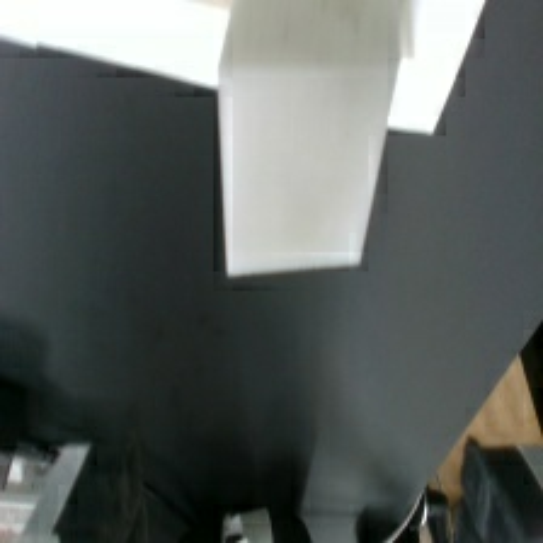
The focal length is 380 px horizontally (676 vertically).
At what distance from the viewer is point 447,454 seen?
0.429 meters

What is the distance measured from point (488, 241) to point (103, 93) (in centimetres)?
24.8

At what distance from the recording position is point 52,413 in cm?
35.1

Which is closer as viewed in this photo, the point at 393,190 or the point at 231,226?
the point at 231,226

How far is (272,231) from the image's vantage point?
96 mm

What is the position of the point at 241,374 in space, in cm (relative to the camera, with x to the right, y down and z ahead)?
(-3.0, 5.3, 33.3)

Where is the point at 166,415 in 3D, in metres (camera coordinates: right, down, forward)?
(-0.103, 0.079, 0.363)

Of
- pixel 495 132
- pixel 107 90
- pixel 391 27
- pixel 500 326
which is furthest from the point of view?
pixel 500 326

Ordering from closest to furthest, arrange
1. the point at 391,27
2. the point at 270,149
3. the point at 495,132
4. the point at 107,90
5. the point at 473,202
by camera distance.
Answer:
1. the point at 270,149
2. the point at 391,27
3. the point at 107,90
4. the point at 495,132
5. the point at 473,202

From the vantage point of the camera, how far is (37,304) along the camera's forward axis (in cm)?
27.7

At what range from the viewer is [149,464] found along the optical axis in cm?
40.9

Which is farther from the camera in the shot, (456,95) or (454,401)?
(454,401)

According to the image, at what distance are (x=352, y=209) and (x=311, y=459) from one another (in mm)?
351

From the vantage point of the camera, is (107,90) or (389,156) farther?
(389,156)

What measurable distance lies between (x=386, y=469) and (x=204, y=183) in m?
0.314

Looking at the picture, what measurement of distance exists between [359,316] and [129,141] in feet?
0.593

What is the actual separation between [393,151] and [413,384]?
0.563 ft

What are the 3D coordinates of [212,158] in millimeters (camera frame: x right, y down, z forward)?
(-37, -35, 222)

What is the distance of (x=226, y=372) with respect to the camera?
33.1 cm

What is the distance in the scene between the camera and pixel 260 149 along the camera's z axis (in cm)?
8.4

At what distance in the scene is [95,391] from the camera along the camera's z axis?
1.106 feet

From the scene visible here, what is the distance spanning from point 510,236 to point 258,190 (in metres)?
0.239

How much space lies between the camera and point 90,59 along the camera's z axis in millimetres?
190
